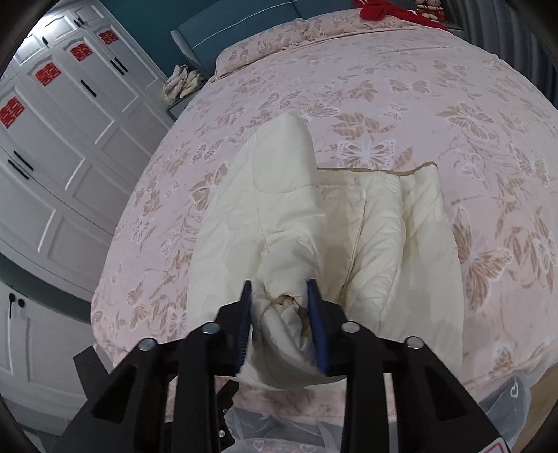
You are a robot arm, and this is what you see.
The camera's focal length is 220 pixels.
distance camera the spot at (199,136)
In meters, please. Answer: About 0.683 meters.
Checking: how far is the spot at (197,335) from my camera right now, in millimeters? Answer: 69 millimeters or so.
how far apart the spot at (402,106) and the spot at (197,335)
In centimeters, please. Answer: Somewhere around 51.9 centimeters.
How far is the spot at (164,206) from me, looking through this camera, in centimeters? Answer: Estimated at 53.9 centimeters.
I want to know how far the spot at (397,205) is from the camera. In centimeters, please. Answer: Estimated at 17.2 centimeters.
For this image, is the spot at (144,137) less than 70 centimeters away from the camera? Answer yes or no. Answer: No.
